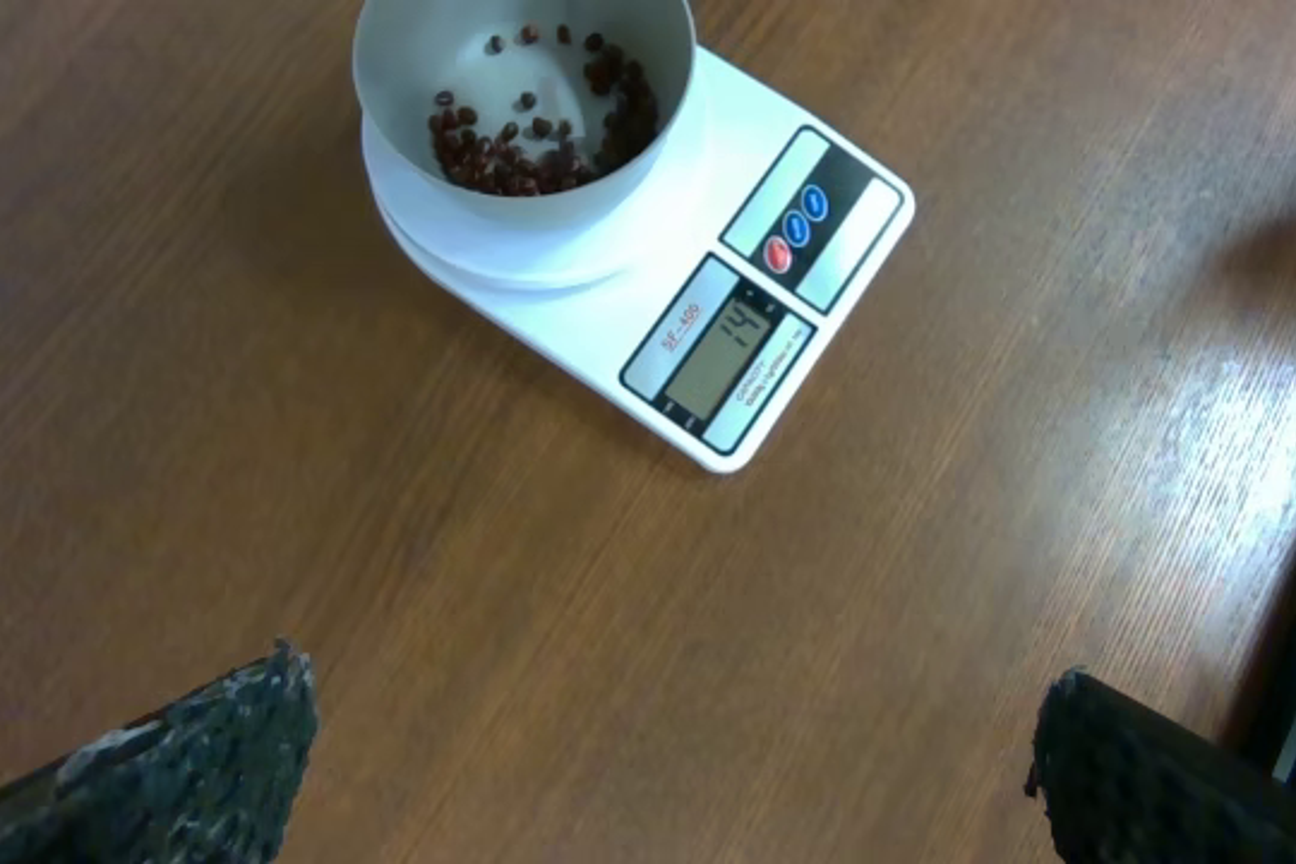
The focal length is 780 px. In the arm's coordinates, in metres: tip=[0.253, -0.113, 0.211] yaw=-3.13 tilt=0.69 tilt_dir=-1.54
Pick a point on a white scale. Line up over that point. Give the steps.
White scale: at (716, 277)
Spot straight below the gripper: (693, 645)
Error right in the image ≈ 0.009 m
Error up in the image ≈ 0.148 m
Image right, in the arm's axes = (cos(yaw), sin(yaw)) = (cos(-3.13), sin(-3.13)) = (-1.000, -0.012)
Image up, in the arm's axes = (-sin(yaw), cos(yaw)) = (0.012, -1.000)
Move = error right * image right + error up * image up = 0.009 * (-1.000, -0.012) + 0.148 * (0.012, -1.000) = (-0.007, -0.148) m
Goal = tip + move = (0.253, -0.113) + (-0.007, -0.148) = (0.246, -0.261) m
Distance to move = sqrt((-0.007)^2 + (-0.148)^2) = 0.148 m
Lined up before moving (within 0.02 m)? 0.148 >= 0.02, so no
